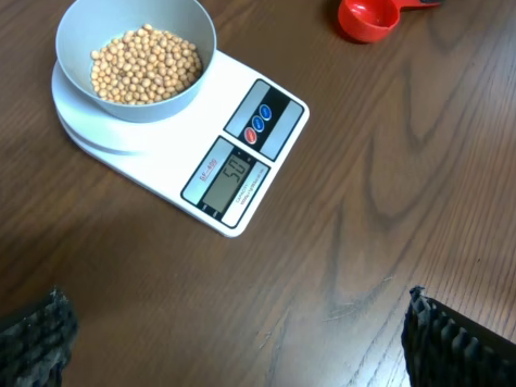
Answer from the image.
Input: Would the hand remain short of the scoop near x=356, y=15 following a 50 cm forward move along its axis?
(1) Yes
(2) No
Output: (2) No
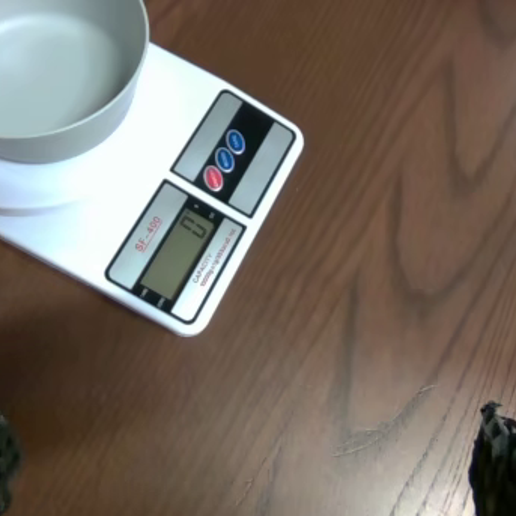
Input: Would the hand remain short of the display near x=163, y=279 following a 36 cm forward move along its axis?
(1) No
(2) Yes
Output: (1) No
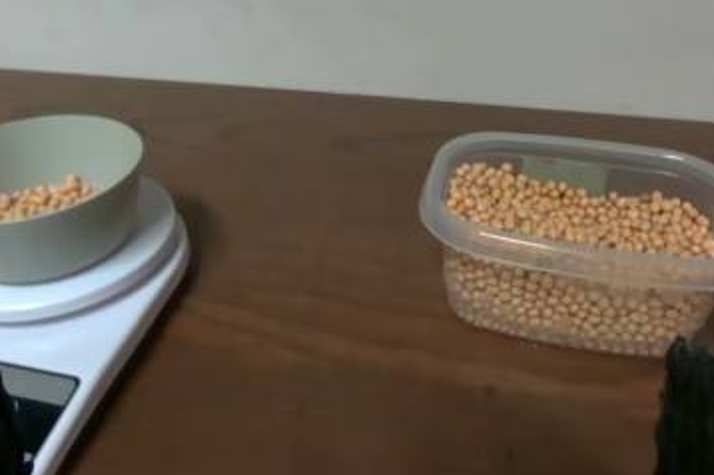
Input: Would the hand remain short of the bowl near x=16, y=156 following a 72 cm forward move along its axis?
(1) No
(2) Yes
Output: (1) No
